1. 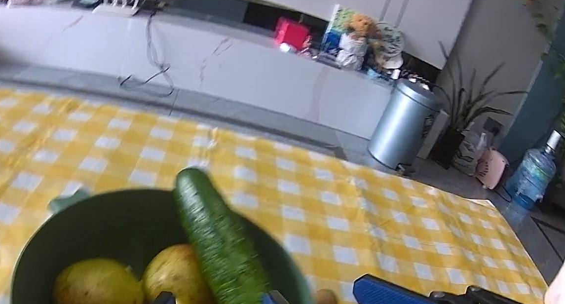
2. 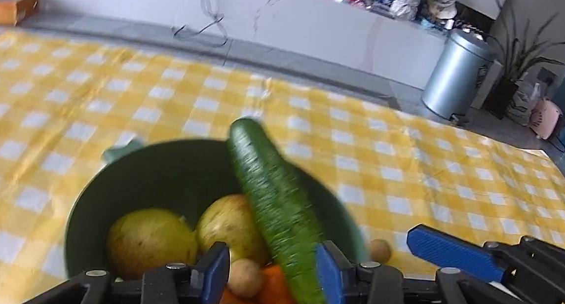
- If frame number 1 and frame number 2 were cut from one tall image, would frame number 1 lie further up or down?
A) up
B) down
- A
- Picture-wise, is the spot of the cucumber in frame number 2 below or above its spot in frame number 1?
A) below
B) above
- B
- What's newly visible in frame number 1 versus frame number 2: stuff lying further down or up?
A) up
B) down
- A
